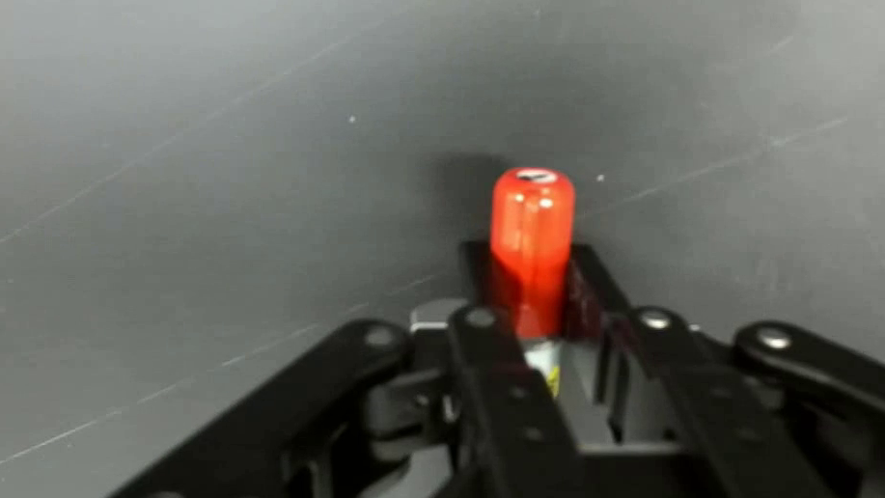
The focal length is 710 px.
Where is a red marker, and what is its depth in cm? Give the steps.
Location: (532, 229)
Opposite edges: (491, 251), (570, 256)
Size in the image = √((570 − 491)² + (256 − 251)²) = 79 px
Physical size ≈ 1.7 cm
Depth = focal length × physical size / size in the image = 710 × 1.7 / 79 = 15.3 cm
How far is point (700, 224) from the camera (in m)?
0.18
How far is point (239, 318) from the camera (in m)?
0.20
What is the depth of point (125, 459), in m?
0.22
